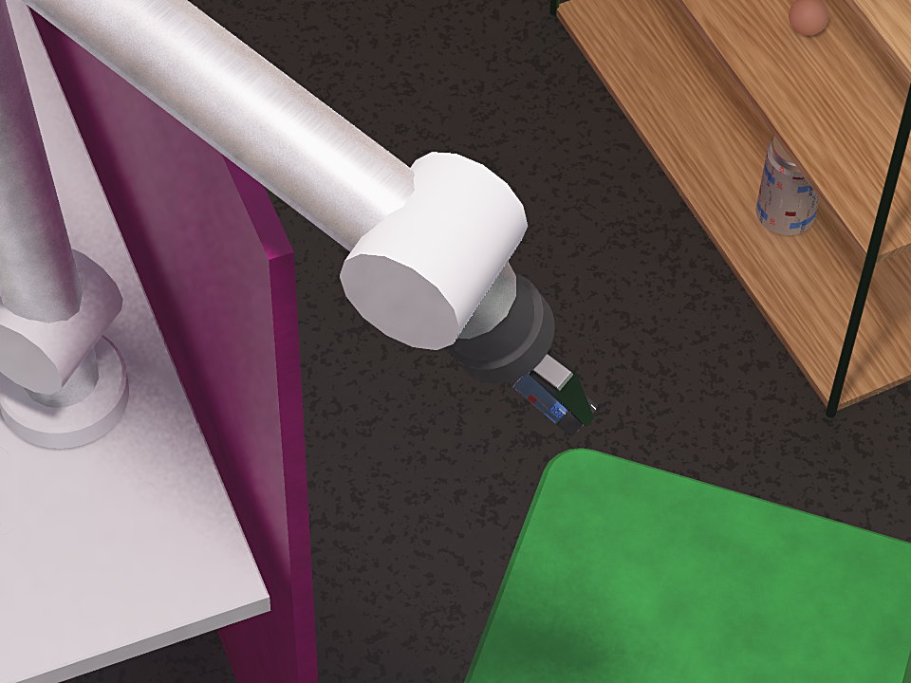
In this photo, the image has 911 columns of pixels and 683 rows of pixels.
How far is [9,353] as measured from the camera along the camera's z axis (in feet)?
7.443

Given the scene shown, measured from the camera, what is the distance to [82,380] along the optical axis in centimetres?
233.3

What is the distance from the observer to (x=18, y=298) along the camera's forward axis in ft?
7.264

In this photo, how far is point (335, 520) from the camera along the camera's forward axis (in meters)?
3.062

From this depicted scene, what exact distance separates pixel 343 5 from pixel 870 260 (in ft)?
3.281

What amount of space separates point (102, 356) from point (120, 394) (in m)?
0.046

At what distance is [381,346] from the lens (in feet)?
10.539

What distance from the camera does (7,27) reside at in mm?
1977

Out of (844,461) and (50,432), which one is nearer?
(50,432)

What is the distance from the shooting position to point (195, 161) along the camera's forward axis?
204.6cm

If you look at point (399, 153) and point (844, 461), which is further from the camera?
point (399, 153)

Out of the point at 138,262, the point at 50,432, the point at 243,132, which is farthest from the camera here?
the point at 138,262

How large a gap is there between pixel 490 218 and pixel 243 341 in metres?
0.427

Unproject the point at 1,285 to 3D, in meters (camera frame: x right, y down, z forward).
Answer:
(-0.404, -0.050, 2.215)

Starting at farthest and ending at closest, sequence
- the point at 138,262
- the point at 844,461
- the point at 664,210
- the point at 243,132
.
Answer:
the point at 664,210
the point at 844,461
the point at 138,262
the point at 243,132

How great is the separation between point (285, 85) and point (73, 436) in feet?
2.269

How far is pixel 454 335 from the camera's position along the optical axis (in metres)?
1.721

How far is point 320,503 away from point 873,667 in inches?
34.05

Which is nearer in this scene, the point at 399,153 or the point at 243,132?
the point at 243,132

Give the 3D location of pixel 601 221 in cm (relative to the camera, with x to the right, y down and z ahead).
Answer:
(19.6, -16.1, 333.7)

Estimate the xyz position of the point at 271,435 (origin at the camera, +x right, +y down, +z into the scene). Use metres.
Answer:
(-0.155, 0.080, 2.101)

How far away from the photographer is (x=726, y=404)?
3.171 meters

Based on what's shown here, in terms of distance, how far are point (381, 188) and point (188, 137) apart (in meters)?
0.361
